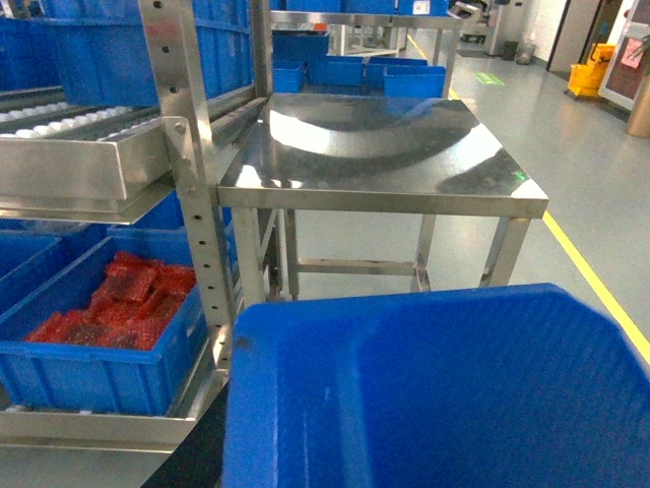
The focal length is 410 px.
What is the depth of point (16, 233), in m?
1.14
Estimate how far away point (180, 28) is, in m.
0.52
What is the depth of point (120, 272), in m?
1.09
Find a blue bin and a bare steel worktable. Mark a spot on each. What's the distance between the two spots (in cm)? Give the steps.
Blue bin: at (42, 375), depth ≈ 76.1 cm
Bare steel worktable: at (339, 153), depth ≈ 82.1 cm
Difference across the image ≈ 70.0 cm
Depth difference = 82.1 - 76.1 = 6.0 cm
Straight-line distance = √(difference across the image² + depth difference²) = √(70.0² + 6.0²) = 70.3 cm
